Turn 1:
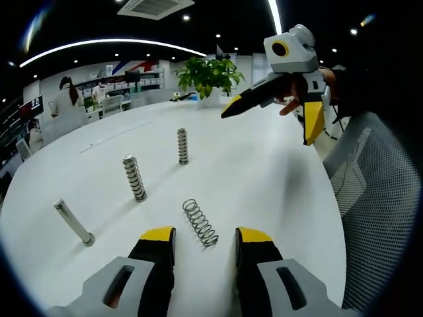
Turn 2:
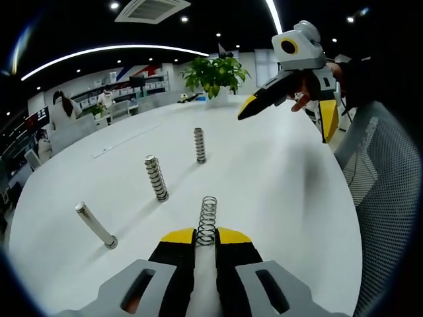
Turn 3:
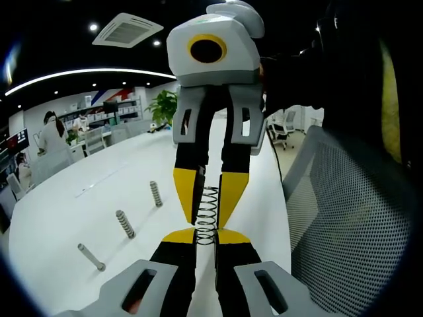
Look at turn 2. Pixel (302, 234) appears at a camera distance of 0.101 m.
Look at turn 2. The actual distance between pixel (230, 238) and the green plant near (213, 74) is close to 0.780 m.
